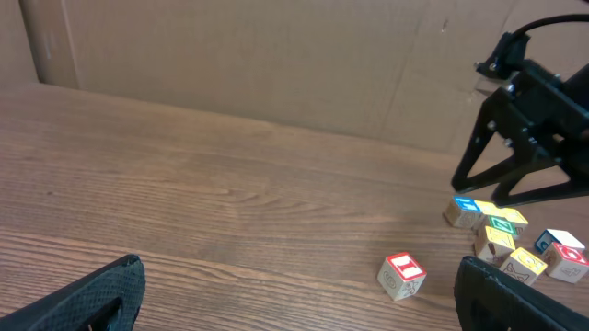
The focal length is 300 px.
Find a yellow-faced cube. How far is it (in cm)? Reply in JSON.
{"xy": [522, 266], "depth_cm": 32.1}
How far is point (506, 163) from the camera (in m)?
0.217
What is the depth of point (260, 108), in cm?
61.9
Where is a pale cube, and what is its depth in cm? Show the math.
Pixel: (401, 274)
Edge pixels: (384, 260), (416, 292)
Span in the image = √((416 - 384)² + (292 - 260)²) = 45 px
Physical span ≈ 4.4 cm
Distance = focal length × physical span / span in the image = 300 × 4.4 / 45 = 29.3 cm
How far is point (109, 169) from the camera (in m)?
0.396
